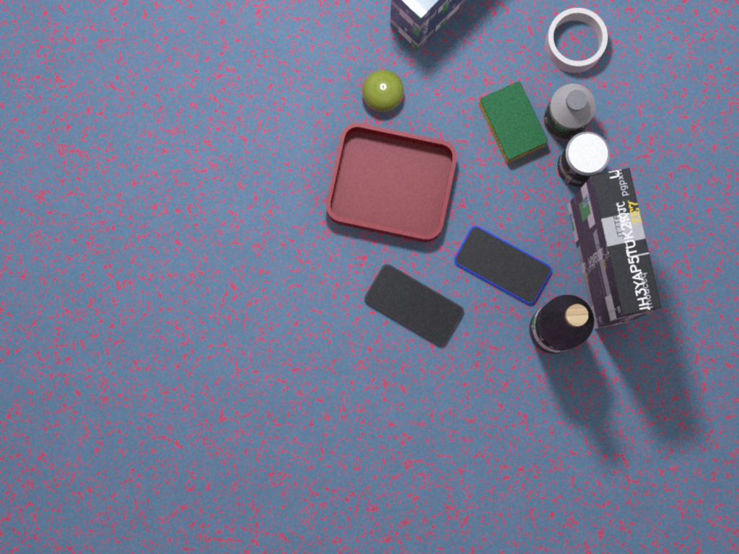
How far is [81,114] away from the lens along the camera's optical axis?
2634 mm

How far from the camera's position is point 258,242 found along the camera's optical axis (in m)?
2.614

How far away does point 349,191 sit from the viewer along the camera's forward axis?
2618mm

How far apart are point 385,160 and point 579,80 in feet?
1.084

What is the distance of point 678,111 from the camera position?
2.632 m

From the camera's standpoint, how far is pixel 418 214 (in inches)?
102.93

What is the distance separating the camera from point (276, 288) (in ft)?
8.553

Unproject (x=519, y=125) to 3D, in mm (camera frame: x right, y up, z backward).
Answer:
(230, 234, -2593)

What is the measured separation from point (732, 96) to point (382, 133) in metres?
0.552

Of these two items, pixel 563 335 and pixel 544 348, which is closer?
pixel 563 335

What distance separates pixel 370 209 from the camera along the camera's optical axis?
2615mm

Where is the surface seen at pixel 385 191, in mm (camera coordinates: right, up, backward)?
(25, 133, -2618)

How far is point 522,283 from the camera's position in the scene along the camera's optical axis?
259.8 cm

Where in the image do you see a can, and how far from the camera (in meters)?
[583, 158], 2.502 meters

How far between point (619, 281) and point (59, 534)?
93.9 cm

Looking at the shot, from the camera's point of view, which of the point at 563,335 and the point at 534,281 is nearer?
the point at 563,335

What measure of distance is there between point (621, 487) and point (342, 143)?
0.678 meters

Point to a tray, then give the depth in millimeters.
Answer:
(391, 182), 2619 millimeters
